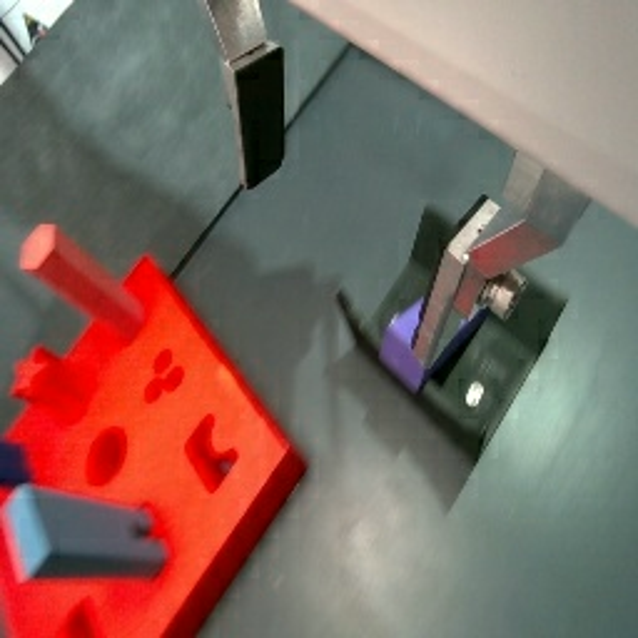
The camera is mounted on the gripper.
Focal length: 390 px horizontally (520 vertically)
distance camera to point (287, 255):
16.0in.
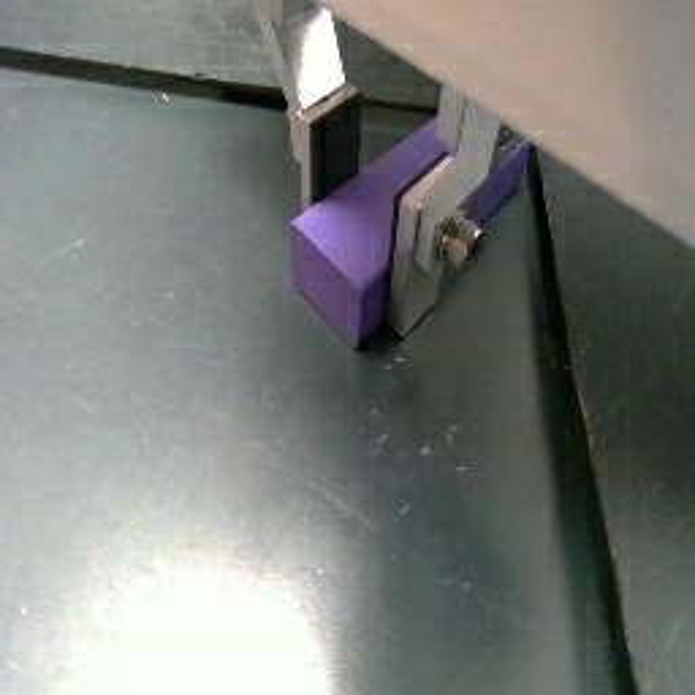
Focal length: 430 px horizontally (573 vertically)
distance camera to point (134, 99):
8.4in.
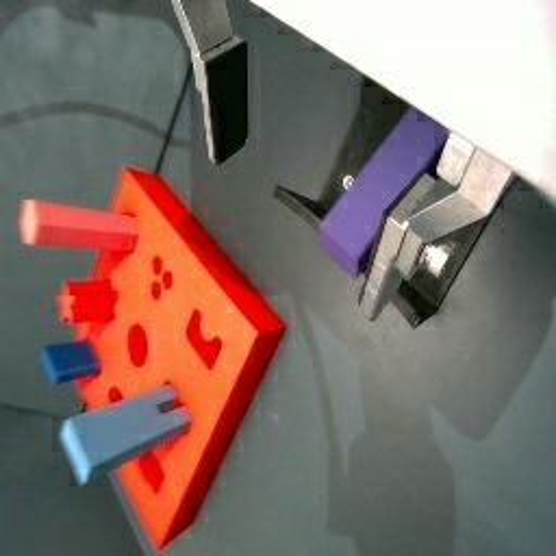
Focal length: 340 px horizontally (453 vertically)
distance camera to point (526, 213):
9.0in.
